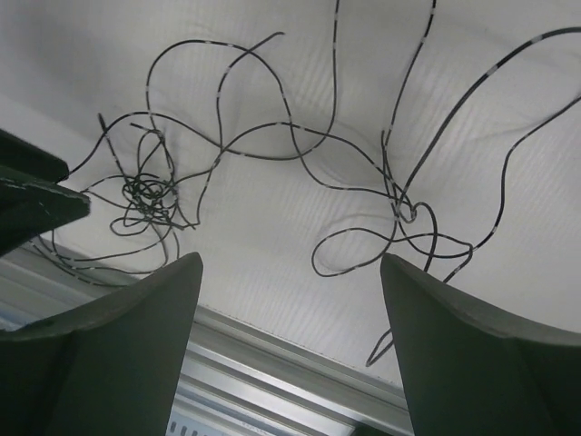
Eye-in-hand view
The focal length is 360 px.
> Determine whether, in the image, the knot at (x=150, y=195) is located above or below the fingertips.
above
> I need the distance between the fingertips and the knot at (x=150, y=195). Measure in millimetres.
139mm
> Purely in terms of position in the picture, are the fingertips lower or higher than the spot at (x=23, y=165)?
lower
